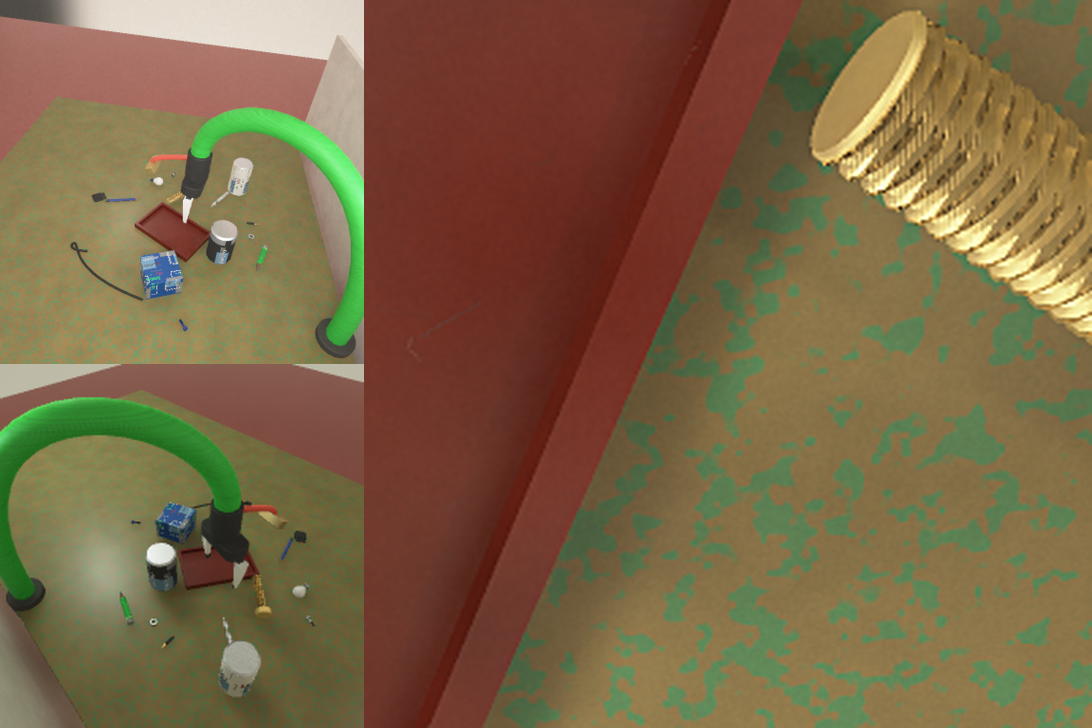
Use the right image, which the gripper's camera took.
Question: Tell me the distance from the viewpoint to the surface at 1090,509.
A: 63.0 cm
B: 35.9 cm
C: 20.4 cm
D: 110.7 cm
Answer: C

Question: Tell me the distance from the viewpoint to the surface at 716,634.
A: 20.7 cm
B: 12.1 cm
Answer: A

Question: Tell me the distance from the viewpoint to the surface at 397,542.
A: 19.1 cm
B: 41.3 cm
Answer: A

Question: Tell me the distance from the viewpoint to the surface at 974,552.
A: 29.0 cm
B: 20.6 cm
Answer: B

Question: Tell me the distance from the viewpoint to the surface at 536,53.
A: 27.9 cm
B: 5.6 cm
C: 16.3 cm
D: 9.5 cm
Answer: C

Question: Tell me the distance from the viewpoint to the surface at 1087,375.
A: 19.4 cm
B: 4.8 cm
C: 9.6 cm
D: 39.2 cm
Answer: A

Question: From the camera, how far is the surface at 506,381?
A: 18.1 cm
B: 11.6 cm
Answer: A

Question: Work out how far the surface at 536,53 is from the surface at 1087,375.
A: 9.1 cm
B: 4.9 cm
Answer: A

